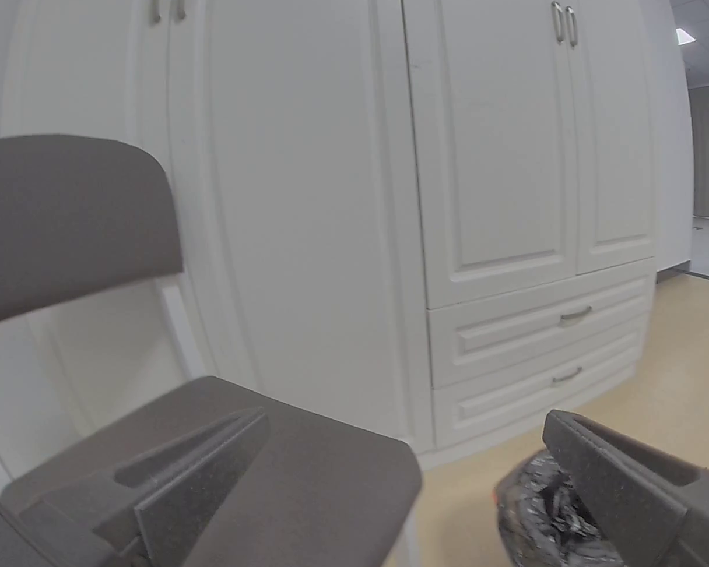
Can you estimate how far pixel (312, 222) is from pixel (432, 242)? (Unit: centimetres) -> 21.3 cm.
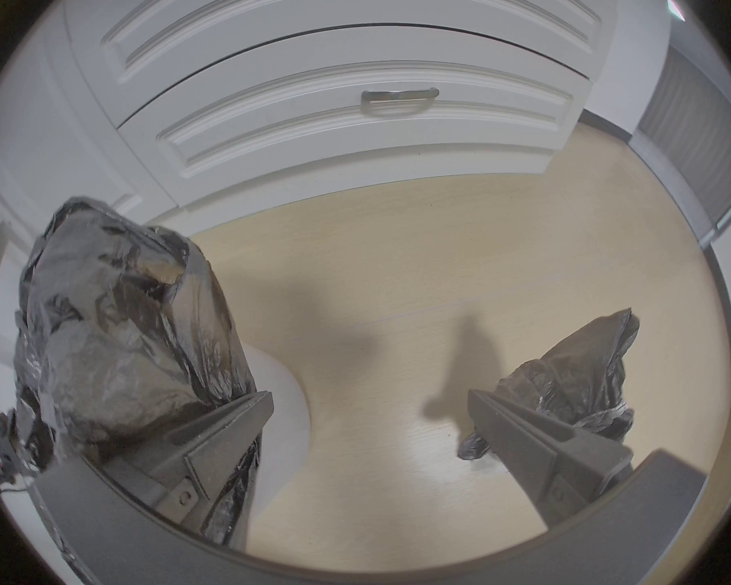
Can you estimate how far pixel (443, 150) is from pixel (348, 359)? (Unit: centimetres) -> 37.9 cm.
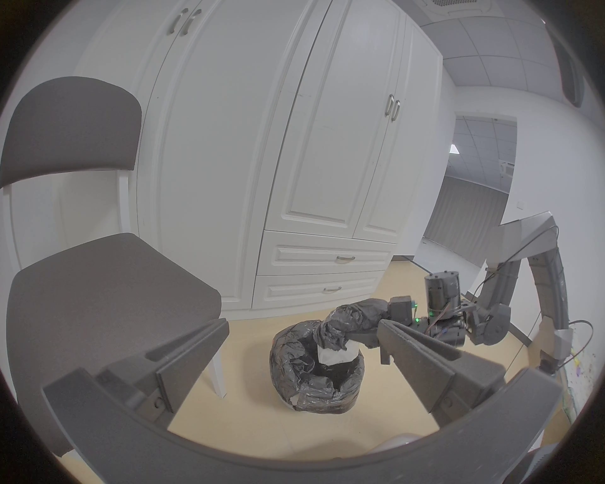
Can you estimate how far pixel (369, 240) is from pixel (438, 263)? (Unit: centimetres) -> 300.8 cm.
